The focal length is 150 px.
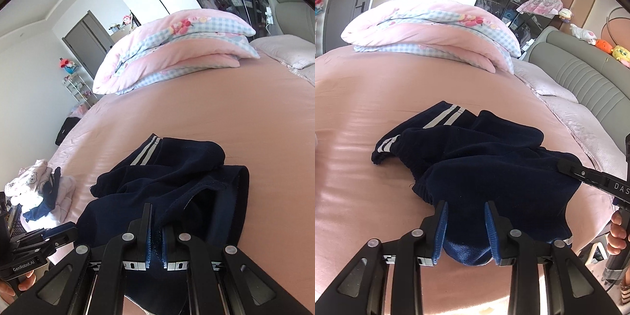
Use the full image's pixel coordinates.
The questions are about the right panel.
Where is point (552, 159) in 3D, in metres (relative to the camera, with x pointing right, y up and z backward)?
(0.107, -0.001, -0.182)

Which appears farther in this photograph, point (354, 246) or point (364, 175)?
point (364, 175)

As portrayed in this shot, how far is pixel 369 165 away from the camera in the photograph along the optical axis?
195 mm

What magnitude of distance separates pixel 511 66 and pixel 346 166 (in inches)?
32.01

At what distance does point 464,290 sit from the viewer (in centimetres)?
13.0

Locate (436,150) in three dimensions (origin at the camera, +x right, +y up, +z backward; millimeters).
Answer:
(-50, 11, -205)

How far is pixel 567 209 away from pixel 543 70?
1277 mm

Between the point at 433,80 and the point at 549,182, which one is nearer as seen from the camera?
the point at 549,182

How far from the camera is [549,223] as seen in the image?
0.153 metres

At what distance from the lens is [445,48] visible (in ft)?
1.900

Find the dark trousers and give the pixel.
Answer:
[482,165]

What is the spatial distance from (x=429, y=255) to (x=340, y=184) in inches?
7.92

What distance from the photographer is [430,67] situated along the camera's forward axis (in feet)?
1.686

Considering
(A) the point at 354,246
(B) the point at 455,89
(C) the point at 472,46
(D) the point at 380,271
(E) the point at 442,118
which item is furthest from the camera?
(C) the point at 472,46

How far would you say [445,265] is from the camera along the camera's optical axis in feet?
0.475

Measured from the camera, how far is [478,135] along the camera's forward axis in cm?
24.5

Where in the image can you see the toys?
[623, 54]

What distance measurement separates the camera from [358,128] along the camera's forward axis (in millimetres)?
230

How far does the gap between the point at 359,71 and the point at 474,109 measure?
469 millimetres
